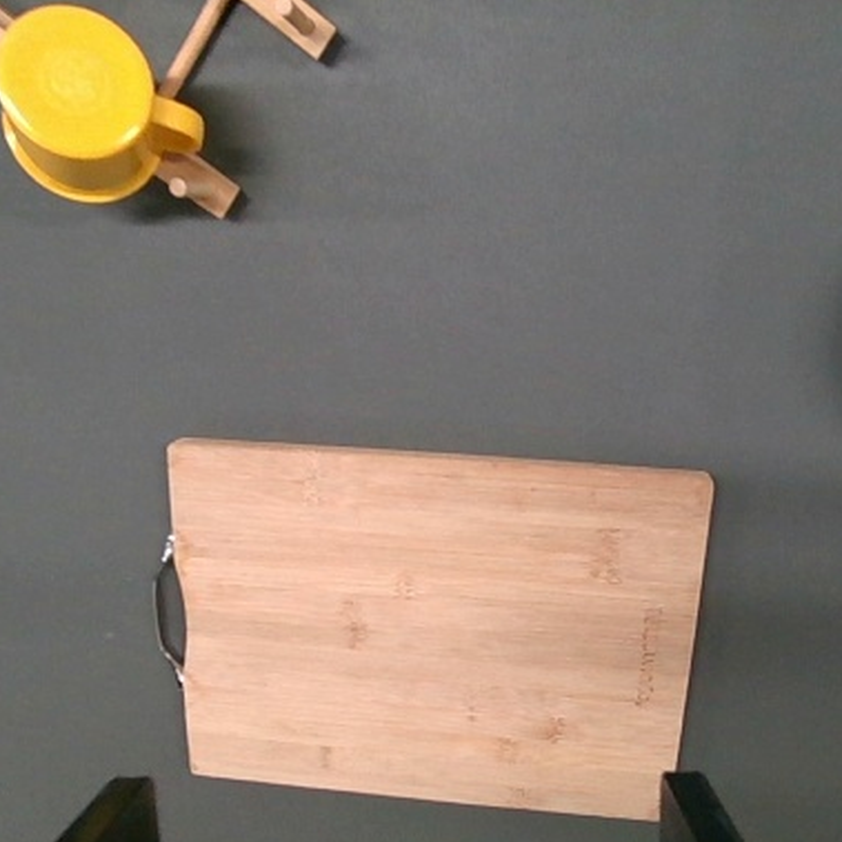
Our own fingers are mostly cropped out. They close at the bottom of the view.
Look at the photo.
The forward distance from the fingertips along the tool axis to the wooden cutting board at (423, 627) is 37.9 cm.
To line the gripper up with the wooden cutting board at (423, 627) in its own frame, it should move 1.8 cm left and 4.9 cm down.
